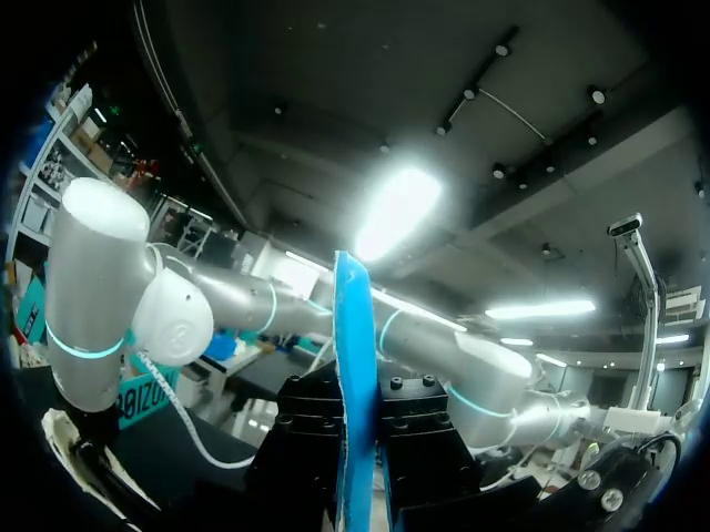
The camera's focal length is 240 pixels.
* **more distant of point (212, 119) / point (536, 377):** point (536, 377)
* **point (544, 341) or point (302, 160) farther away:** point (544, 341)
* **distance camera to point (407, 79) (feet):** 5.1
